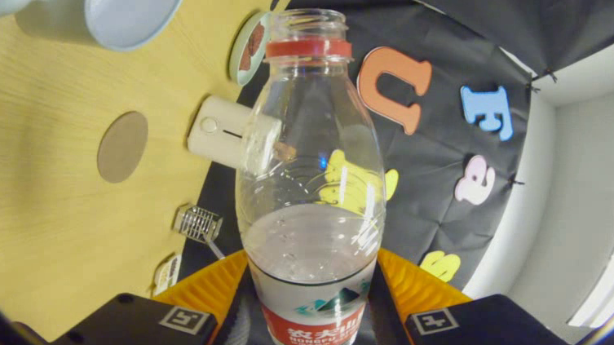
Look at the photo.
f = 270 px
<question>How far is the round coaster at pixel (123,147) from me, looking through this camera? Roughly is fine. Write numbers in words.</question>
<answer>Twenty-eight centimetres</answer>
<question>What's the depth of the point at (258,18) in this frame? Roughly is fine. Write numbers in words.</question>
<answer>Forty-seven centimetres</answer>
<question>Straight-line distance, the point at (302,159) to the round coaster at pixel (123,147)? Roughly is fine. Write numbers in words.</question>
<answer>Thirty-one centimetres</answer>
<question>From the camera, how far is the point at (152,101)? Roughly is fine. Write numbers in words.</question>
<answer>Thirty-one centimetres</answer>
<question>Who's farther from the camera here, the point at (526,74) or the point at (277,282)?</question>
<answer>The point at (526,74)</answer>
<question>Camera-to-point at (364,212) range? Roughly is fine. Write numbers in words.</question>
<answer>Ten centimetres</answer>
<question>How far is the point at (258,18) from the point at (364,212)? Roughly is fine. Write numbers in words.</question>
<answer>Fifty-five centimetres</answer>
